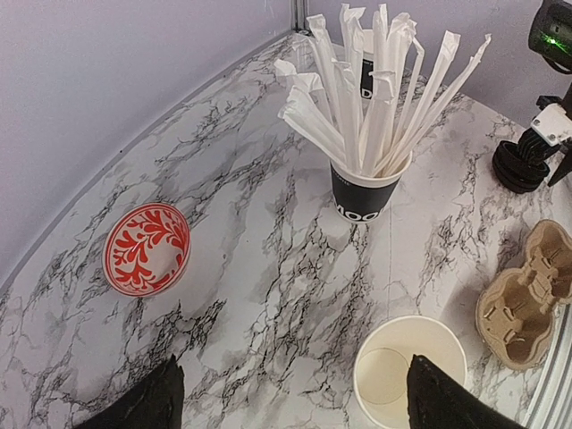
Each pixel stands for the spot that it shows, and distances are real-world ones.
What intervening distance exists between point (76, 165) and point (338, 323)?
48.2 centimetres

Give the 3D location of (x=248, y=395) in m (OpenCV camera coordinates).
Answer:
(-0.046, 0.183, 0.278)

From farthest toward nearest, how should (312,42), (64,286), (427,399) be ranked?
(64,286)
(312,42)
(427,399)

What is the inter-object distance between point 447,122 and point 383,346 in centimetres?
38.4

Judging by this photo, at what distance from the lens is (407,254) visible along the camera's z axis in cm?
34.5

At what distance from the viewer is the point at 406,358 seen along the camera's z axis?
283mm

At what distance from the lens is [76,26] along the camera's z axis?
0.299 metres

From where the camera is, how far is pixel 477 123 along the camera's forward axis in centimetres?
45.5

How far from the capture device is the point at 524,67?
0.420m

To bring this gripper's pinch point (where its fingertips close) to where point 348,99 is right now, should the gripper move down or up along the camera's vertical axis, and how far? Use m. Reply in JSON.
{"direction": "up", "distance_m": 0.141}

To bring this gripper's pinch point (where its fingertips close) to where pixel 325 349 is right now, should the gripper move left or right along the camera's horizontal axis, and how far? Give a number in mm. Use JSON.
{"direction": "right", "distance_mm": 35}

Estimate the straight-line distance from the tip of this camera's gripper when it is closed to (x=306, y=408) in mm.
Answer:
224

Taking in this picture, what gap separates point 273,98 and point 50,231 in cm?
45.6

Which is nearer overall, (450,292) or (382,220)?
(450,292)

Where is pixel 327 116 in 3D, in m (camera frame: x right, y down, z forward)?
(0.029, -0.084, 0.233)

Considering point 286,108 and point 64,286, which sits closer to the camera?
point 286,108

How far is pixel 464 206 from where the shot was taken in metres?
0.372

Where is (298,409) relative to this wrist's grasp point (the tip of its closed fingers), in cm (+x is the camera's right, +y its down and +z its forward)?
(0.6, 14.0, 17.5)

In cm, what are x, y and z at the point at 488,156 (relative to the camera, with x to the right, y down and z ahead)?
(32.2, -10.4, 41.6)

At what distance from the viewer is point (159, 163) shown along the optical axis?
1.465ft

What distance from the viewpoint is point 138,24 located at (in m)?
0.382

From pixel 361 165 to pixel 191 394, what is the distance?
29.5 centimetres

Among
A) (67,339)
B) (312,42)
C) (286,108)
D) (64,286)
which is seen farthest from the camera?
(64,286)

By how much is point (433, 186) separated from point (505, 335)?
0.223 meters

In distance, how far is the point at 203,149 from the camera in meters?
0.452

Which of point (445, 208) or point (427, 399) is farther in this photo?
point (445, 208)

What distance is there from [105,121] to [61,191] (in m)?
0.144
